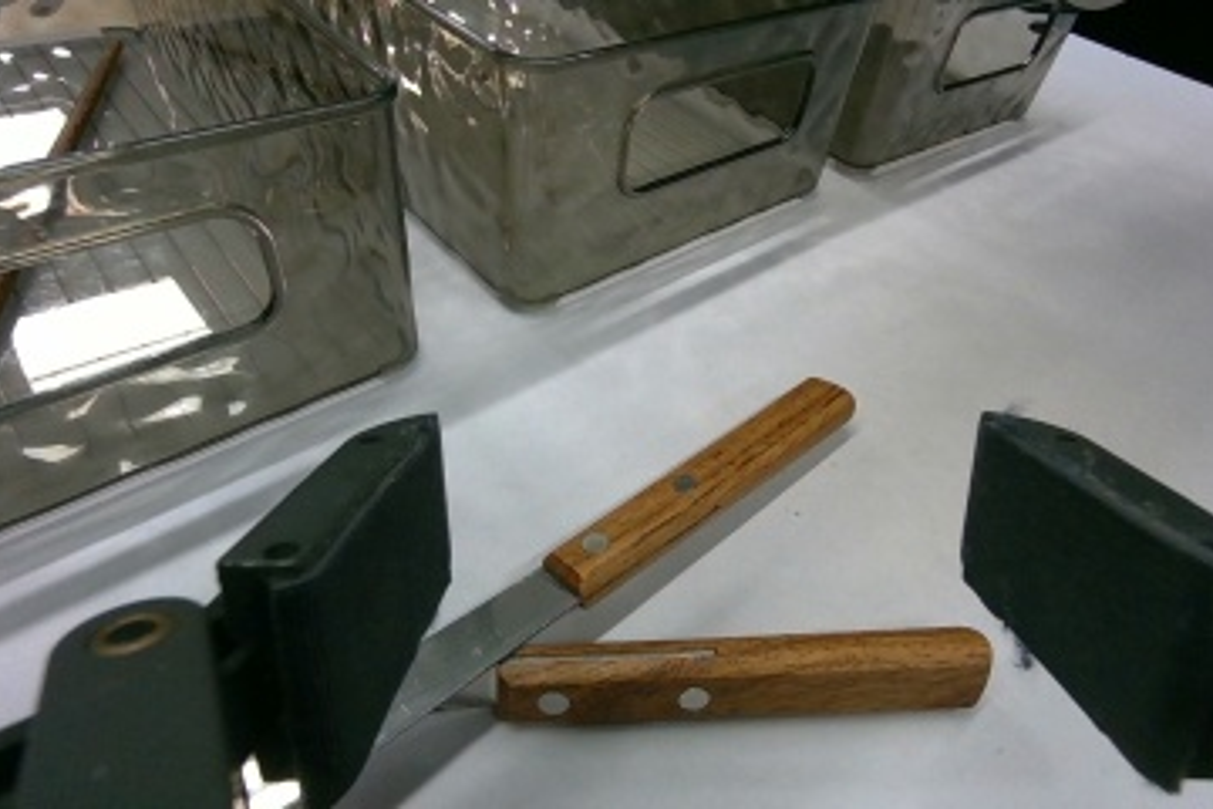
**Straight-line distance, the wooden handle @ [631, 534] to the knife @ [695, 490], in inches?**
around 0.8in

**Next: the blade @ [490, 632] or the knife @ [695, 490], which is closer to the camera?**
the blade

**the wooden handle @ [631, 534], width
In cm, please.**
around 1.4cm

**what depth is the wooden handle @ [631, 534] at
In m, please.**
around 0.157m

